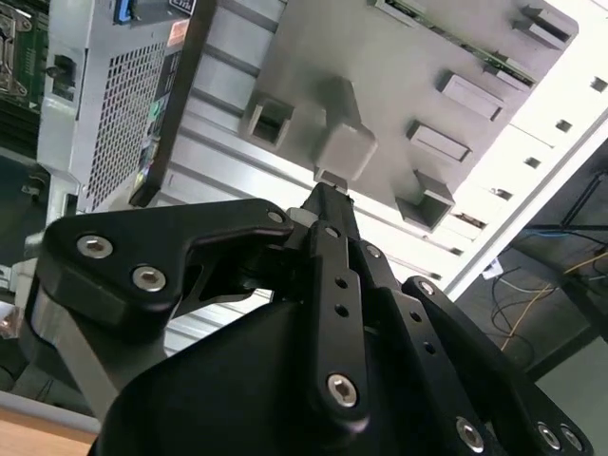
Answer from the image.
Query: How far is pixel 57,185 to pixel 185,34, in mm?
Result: The distance is about 158 millimetres.
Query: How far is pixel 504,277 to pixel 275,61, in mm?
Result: The distance is about 1433 millimetres.
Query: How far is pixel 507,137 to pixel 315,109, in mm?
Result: The distance is about 182 millimetres.
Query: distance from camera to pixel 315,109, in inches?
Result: I'd say 13.3 inches.
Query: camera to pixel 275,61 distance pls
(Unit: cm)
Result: Around 31.8 centimetres.
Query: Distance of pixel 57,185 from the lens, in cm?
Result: 21.9 centimetres or so.
